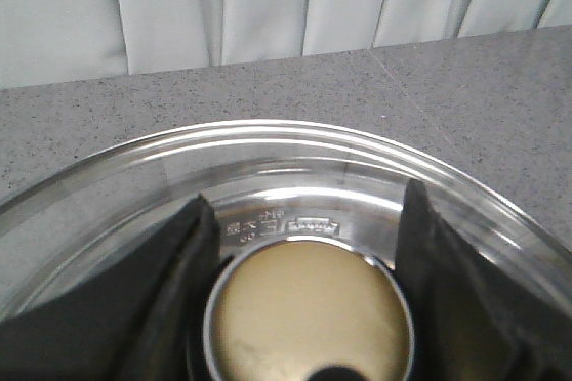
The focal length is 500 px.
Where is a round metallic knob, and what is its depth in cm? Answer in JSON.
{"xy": [300, 306], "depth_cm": 9.6}
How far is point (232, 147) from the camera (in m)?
0.192
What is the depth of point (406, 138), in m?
0.485
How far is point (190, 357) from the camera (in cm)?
9.4
